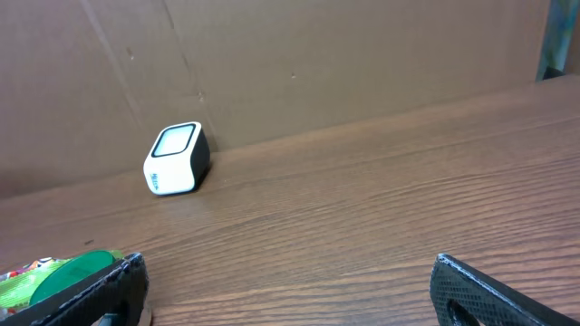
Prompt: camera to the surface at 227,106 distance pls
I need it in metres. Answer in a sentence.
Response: From the lens, the surface at 227,106 is about 0.605 m away.

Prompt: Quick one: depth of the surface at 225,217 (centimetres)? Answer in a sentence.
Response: The surface at 225,217 has a depth from the camera of 42.3 cm.

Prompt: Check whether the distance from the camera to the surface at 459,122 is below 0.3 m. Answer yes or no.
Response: No.

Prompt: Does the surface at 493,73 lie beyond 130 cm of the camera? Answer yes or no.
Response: No.

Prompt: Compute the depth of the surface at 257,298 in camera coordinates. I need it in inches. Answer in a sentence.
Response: The surface at 257,298 sits 11.5 in from the camera.

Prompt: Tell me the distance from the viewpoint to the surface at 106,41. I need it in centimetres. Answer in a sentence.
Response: From where the picture was taken, the surface at 106,41 is about 54.8 cm away.

